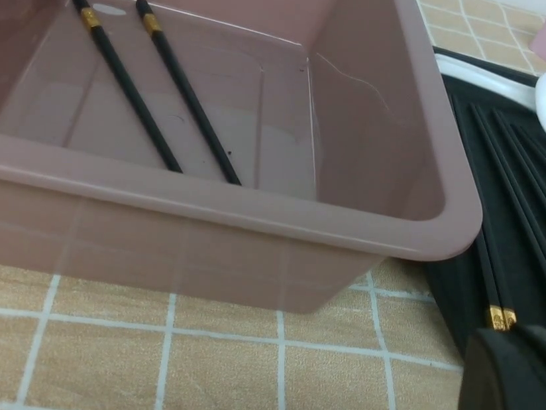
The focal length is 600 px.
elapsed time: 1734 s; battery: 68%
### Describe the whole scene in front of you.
A translucent pinkish bin sits on a tan tiled surface with pale grout lines, and two black chopstick-like sticks with gold bands lie inside it. To its right is a black tray or mat holding more dark sticks, some with gold bands, and a smooth white object. Part of something dark, possibly your gripper, shows at the lower right edge.

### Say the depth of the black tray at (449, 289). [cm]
I'd estimate 30.2 centimeters.

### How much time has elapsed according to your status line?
The elapsed time is 1734 s.

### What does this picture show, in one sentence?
It shows a pinkish, see-through plastic bin holding two black sticks with gold bands, next to a black tray with more black sticks on a tiled surface.

